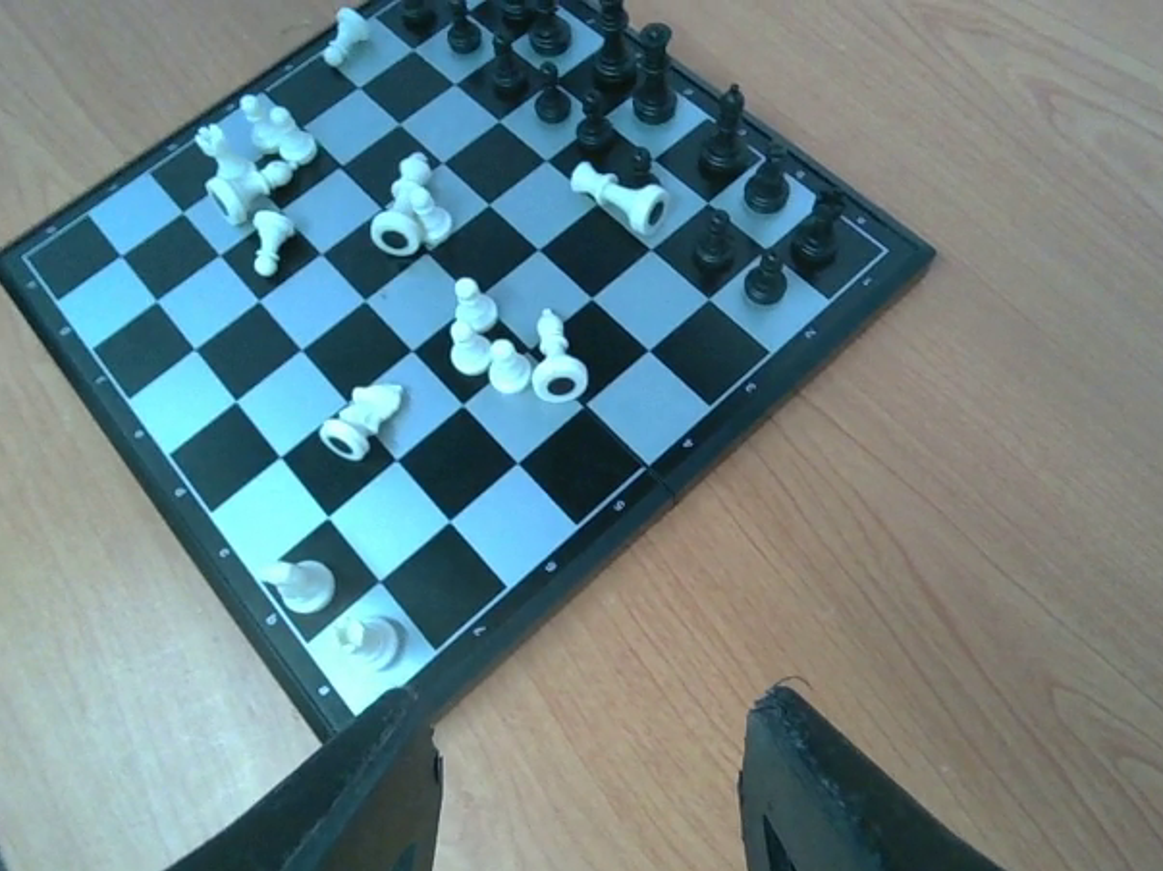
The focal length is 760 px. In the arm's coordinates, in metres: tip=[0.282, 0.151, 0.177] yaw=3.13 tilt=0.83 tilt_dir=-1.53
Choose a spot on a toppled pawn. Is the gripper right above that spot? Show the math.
Toppled pawn: pixel (764, 280)
Where the gripper would land: (618, 751)
Gap right in the image ≈ 0.056 m
Gap up in the image ≈ 0.163 m
Image right, in the arm's axes = (cos(yaw), sin(yaw)) = (cos(3.13), sin(3.13)) = (-1.000, 0.012)
Image up, in the arm's axes = (-sin(yaw), cos(yaw)) = (-0.012, -1.000)
Move = gap right · image right + gap up · image up = 0.056 · (-1.000, 0.012) + 0.163 · (-0.012, -1.000) = (-0.058, -0.162) m
Goal = tip + move = (0.282, 0.151) + (-0.058, -0.162) = (0.224, -0.011) m
Distance to move = √((-0.058)² + (-0.162)²) = 0.172 m
Lined up (within 0.02 m)? 0.172 ≥ 0.02, so no
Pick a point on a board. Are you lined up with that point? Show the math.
Board: pixel (486, 505)
Where the gripper would land: (618, 751)
Gap right in the image ≈ -0.045 m
Gap up in the image ≈ 0.080 m
Image right, in the arm's axes = (cos(yaw), sin(yaw)) = (cos(3.13), sin(3.13)) = (-1.000, 0.012)
Image up, in the arm's axes = (-sin(yaw), cos(yaw)) = (-0.012, -1.000)
Move = gap right · image right + gap up · image up = -0.045 · (-1.000, 0.012) + 0.080 · (-0.012, -1.000) = (0.044, -0.081) m
Goal = tip + move = (0.282, 0.151) + (0.044, -0.081) = (0.326, 0.070) m
Distance to move = √(0.044² + (-0.081)²) = 0.092 m
Lined up (within 0.02 m)? 0.092 ≥ 0.02, so no
